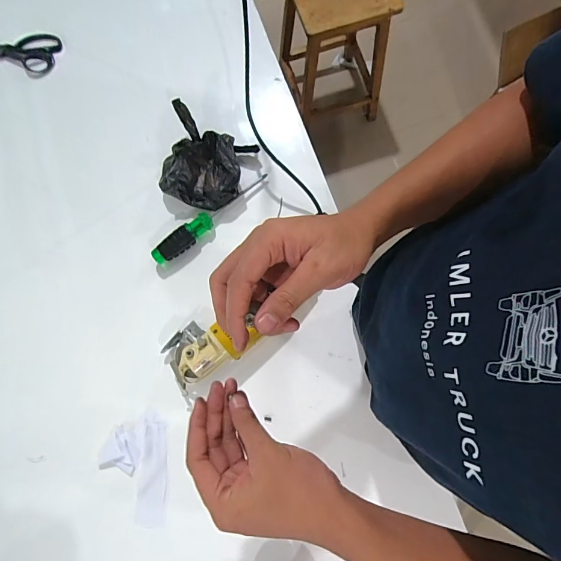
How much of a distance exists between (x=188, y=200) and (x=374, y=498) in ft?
1.682

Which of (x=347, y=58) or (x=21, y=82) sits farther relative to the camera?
(x=347, y=58)

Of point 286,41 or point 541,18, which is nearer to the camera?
point 541,18

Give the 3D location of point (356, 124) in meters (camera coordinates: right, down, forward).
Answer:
(0.311, -0.638, 1.524)

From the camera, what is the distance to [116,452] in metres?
0.538

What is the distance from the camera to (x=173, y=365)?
538mm

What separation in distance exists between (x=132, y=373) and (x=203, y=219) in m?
0.260

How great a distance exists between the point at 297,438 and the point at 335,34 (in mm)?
1149

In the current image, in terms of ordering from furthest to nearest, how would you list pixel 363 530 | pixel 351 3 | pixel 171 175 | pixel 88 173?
pixel 351 3 → pixel 88 173 → pixel 171 175 → pixel 363 530

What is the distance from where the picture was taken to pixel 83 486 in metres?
0.534

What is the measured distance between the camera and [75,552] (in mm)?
515

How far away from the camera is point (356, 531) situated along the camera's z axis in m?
0.280

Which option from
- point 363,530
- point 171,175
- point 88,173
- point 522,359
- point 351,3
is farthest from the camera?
point 351,3

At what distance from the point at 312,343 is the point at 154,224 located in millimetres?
322

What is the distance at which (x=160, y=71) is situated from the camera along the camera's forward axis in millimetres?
661

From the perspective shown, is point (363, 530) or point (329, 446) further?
point (329, 446)

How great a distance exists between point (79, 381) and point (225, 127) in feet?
1.564

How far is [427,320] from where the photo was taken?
30.3 centimetres

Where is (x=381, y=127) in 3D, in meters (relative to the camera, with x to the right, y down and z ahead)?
(0.421, -0.633, 1.549)

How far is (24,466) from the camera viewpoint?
0.545 meters

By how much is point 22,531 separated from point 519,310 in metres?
0.679

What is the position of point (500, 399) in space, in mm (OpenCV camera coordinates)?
(135, 73, 229)

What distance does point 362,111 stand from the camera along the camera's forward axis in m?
1.457
